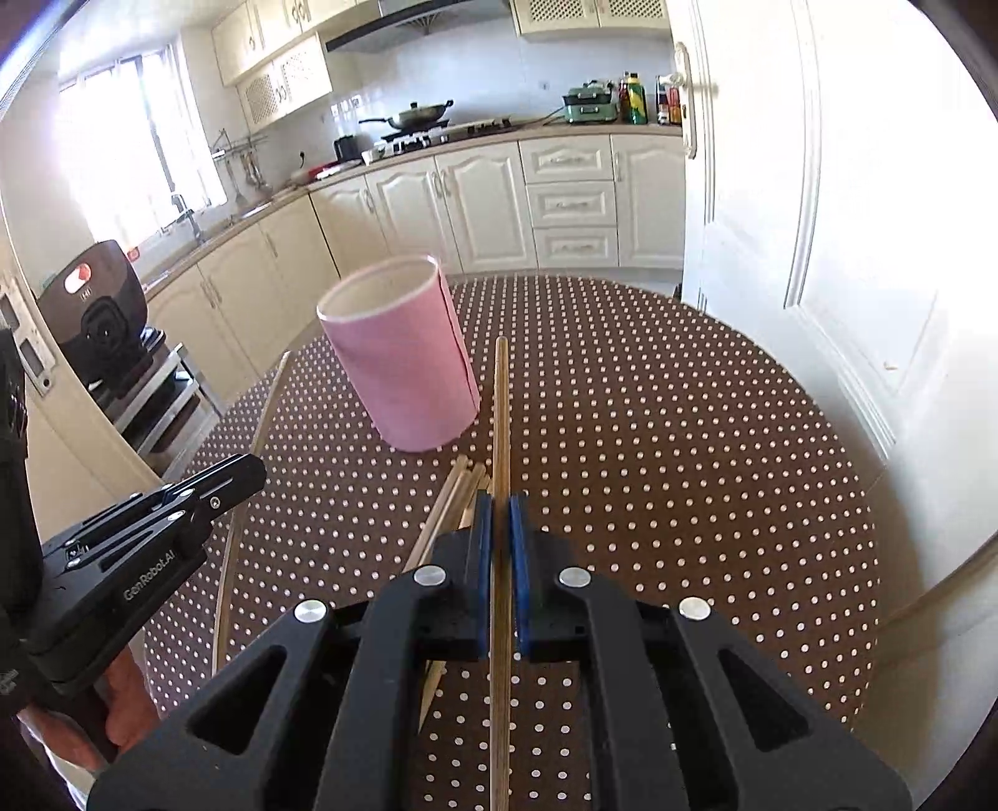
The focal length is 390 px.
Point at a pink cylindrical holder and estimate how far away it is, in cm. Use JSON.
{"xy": [390, 319], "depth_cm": 19.3}
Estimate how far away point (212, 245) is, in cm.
121.4
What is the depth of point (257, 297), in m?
1.53
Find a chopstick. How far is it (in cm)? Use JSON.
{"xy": [500, 617], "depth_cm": 10.4}
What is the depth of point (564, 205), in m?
1.56
